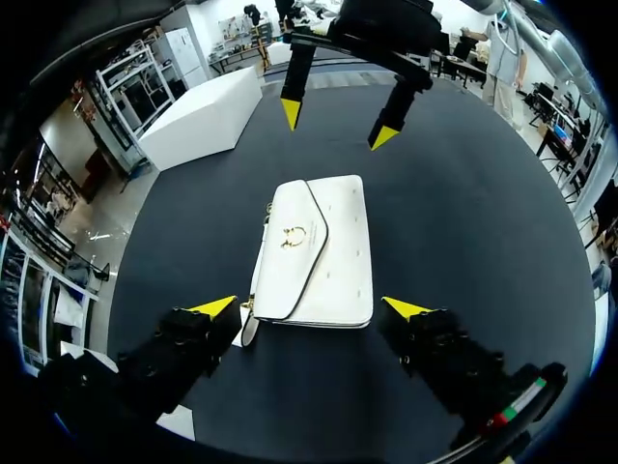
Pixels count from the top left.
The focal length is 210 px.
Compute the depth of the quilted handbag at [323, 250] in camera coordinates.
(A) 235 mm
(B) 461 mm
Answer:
(A)
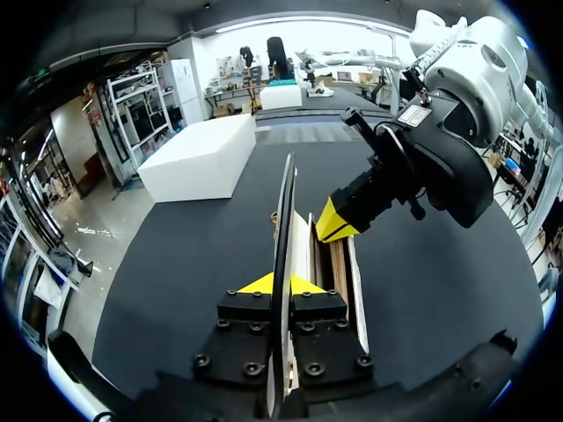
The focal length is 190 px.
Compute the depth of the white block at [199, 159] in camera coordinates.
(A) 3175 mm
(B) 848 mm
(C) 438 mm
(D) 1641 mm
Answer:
(C)
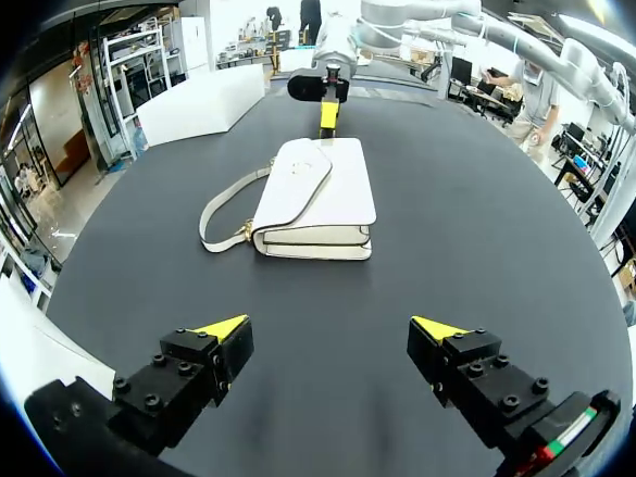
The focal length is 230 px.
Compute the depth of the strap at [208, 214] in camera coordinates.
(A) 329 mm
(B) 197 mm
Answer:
(A)
